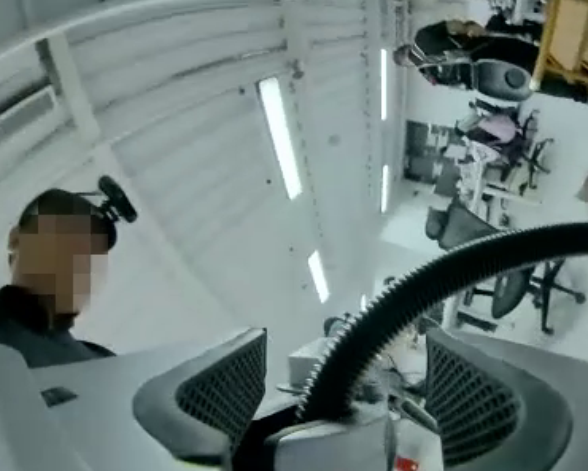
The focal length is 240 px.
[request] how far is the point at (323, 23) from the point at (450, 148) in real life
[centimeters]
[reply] approximately 304.6 cm
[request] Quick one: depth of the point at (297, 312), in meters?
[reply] approximately 4.225 m
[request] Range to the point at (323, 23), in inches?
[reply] approximately 93.8 in
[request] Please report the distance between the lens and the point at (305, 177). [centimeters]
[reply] approximately 326.5 cm
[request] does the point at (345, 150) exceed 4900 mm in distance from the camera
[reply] no
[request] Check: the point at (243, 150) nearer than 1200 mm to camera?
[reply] no
